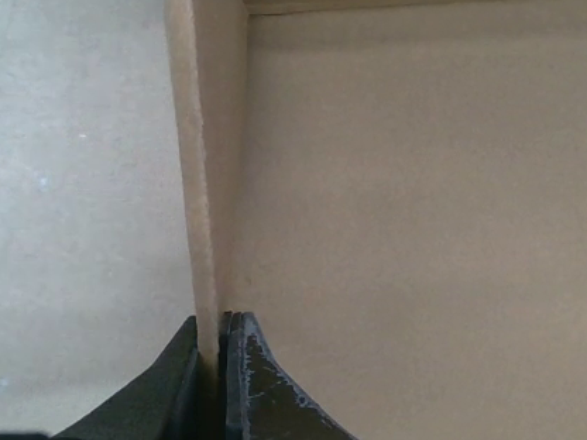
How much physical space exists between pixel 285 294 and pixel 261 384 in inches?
3.24

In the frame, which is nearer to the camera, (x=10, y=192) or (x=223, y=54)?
(x=223, y=54)

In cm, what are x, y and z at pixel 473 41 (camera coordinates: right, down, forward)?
(5.4, -5.4, 18.7)

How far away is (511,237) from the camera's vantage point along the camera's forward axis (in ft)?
0.648

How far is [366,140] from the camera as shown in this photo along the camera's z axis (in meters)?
0.182

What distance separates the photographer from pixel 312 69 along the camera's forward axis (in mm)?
175

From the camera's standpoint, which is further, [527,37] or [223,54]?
[527,37]

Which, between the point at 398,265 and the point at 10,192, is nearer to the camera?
the point at 10,192

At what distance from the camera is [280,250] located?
178mm

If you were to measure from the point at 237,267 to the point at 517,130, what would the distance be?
3.82 inches

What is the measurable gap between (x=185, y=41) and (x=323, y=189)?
8.0 centimetres

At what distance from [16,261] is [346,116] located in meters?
0.102

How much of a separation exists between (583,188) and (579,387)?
0.219 ft

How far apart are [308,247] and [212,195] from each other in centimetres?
6.5

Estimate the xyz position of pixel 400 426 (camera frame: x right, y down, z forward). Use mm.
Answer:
(33, 65, 194)

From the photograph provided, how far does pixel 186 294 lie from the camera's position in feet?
0.581

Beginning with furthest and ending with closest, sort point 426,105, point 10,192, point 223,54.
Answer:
1. point 426,105
2. point 10,192
3. point 223,54

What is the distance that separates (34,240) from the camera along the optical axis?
16.4 centimetres

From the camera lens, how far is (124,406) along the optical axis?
87 mm

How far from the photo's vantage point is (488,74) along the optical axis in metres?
0.190

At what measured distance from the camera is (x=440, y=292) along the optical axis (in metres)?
0.193

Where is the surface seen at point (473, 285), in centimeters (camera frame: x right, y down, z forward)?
(5.6, 2.1, 19.5)

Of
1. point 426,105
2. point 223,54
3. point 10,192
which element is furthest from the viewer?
point 426,105
